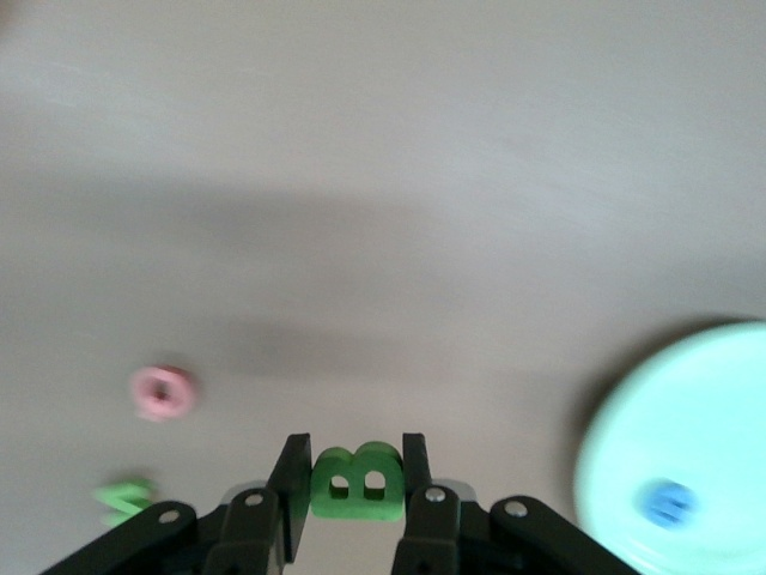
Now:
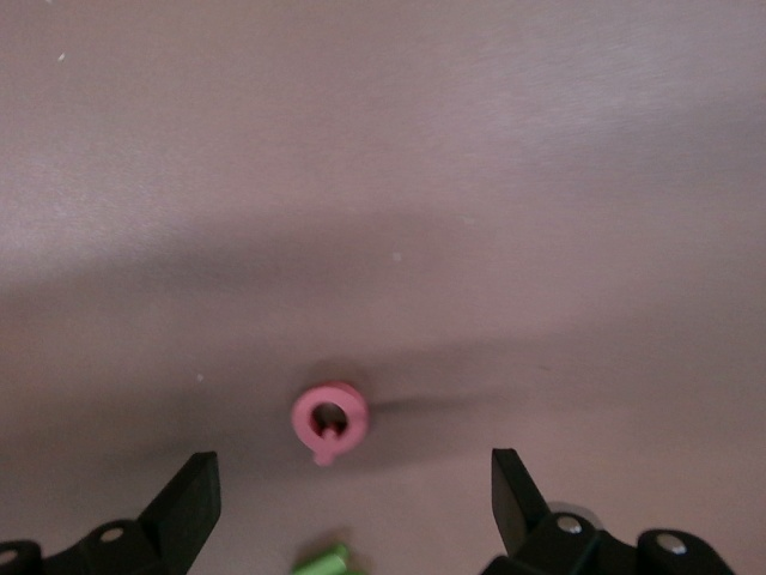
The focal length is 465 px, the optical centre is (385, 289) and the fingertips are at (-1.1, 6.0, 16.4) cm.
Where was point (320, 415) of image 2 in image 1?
[153, 385]
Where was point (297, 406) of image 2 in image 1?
[138, 374]
